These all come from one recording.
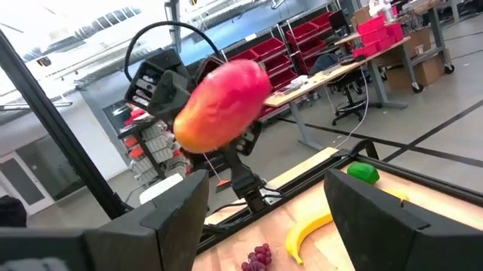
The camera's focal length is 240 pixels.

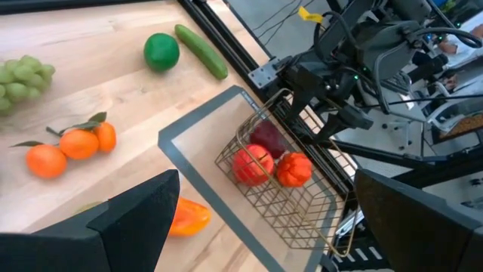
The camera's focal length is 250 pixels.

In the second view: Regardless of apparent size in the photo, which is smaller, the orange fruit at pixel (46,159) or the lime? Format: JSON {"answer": "orange fruit"}
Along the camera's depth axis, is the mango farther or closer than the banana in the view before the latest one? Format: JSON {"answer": "closer"}
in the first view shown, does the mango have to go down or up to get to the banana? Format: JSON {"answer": "down"}
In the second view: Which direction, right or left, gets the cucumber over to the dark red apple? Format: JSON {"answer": "right"}
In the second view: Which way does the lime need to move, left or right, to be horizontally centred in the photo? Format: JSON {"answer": "right"}
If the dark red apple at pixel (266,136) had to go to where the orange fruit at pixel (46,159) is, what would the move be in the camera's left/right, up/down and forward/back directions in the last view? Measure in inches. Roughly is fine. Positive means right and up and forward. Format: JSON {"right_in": -11, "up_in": -1, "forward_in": -9}
